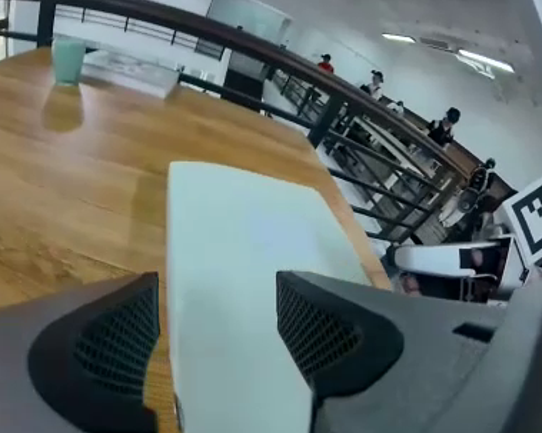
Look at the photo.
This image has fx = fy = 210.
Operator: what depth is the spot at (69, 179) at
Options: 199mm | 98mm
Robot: 199mm
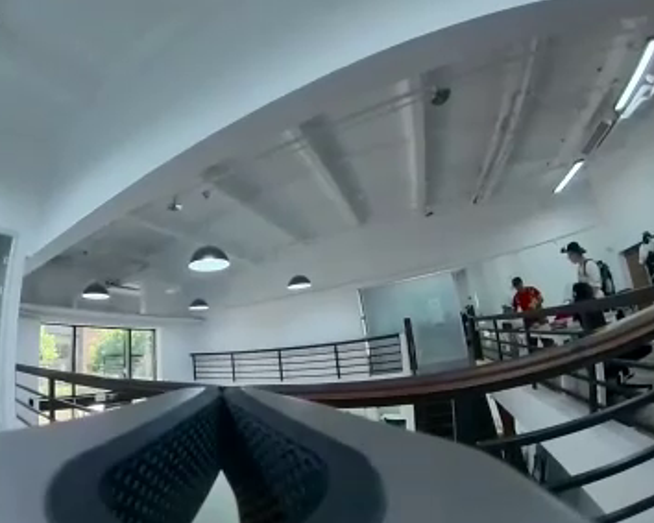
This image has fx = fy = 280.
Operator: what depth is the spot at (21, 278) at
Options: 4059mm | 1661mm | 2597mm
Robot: 1661mm
